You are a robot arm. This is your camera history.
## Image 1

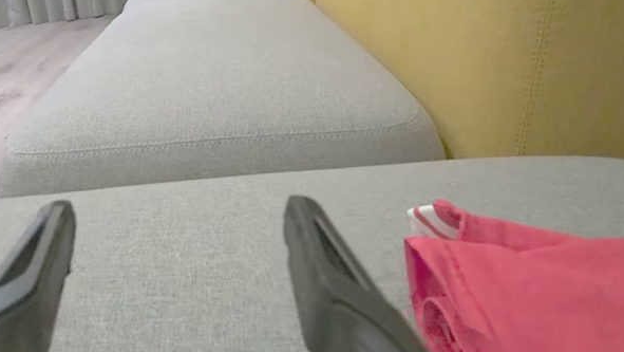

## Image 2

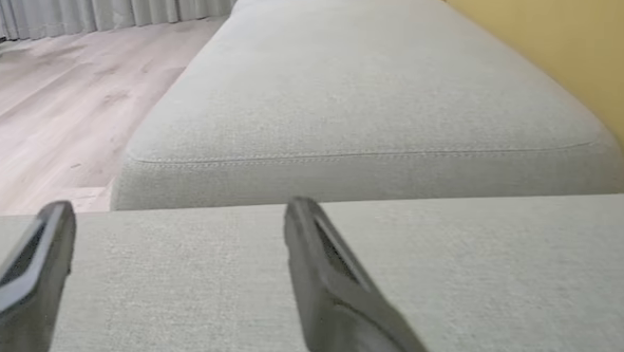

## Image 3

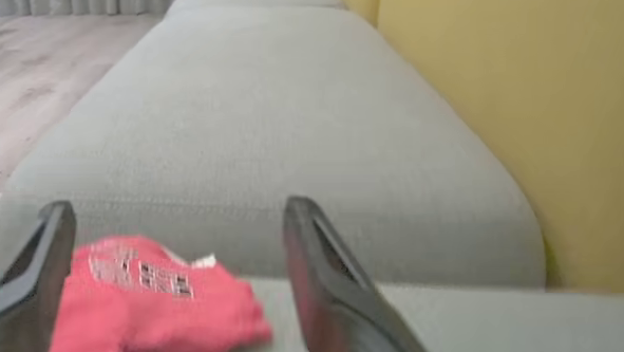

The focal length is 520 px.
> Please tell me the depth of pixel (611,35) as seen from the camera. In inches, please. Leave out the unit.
20.5
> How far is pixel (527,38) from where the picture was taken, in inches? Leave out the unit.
26.0
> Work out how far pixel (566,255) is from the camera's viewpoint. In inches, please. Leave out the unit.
21.9
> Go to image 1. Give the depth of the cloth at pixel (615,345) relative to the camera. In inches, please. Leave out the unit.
8.6
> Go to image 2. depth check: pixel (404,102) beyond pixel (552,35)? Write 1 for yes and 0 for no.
0
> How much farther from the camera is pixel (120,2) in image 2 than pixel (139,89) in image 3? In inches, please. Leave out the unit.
108.5
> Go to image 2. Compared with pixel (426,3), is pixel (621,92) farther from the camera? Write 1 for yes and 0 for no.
0
